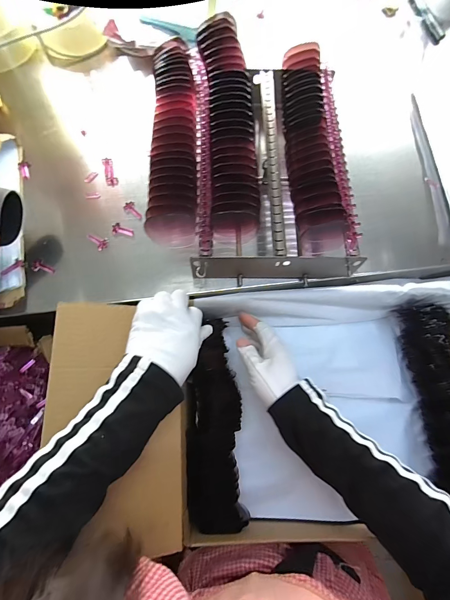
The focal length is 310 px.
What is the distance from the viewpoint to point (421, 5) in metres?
0.605

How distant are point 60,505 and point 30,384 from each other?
0.843 feet

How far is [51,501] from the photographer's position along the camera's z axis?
236 millimetres

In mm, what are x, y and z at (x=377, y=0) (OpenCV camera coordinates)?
(305, -600, 620)

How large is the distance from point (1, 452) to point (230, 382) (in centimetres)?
31.1

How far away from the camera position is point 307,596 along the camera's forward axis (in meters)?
0.264

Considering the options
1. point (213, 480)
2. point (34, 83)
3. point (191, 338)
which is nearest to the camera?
point (191, 338)

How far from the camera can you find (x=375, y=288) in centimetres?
42.9

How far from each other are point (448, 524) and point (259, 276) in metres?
0.316

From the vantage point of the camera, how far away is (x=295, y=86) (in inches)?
16.16

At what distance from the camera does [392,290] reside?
424mm

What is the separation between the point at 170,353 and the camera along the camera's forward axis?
332mm

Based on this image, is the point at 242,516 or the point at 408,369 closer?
the point at 242,516

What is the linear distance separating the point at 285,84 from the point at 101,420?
46.3 cm

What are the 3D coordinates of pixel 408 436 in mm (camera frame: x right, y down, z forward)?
(264, 196, 445)

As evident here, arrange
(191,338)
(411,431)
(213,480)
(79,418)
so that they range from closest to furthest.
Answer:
(79,418)
(191,338)
(213,480)
(411,431)

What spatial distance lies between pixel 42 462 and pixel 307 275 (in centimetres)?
34.3

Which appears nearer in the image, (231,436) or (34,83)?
(231,436)

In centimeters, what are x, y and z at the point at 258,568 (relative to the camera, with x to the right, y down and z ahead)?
(3.7, 29.4, 33.9)

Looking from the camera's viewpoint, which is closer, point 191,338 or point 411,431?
point 191,338

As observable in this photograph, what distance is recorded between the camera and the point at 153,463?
358mm

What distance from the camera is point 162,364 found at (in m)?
0.321

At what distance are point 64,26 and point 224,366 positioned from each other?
599mm
